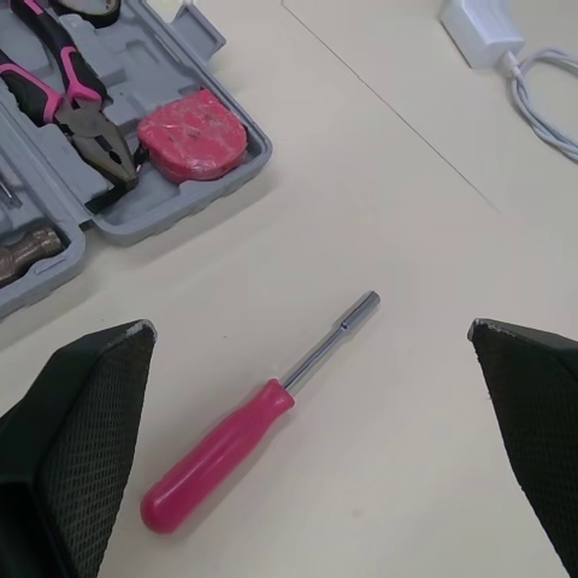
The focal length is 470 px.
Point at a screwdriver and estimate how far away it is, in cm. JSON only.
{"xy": [228, 444], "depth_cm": 21.4}
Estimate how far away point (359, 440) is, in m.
0.25
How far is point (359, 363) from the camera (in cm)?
27.0
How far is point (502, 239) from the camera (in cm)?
34.5
